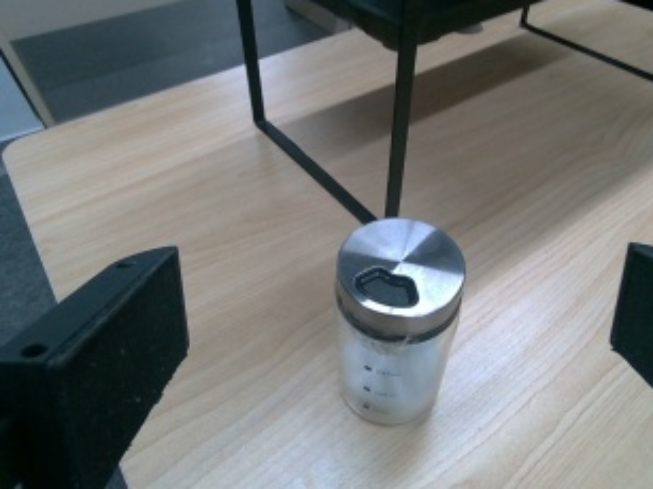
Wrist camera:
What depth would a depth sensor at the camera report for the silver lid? 10.3 inches.
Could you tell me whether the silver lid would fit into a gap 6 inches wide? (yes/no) Yes.
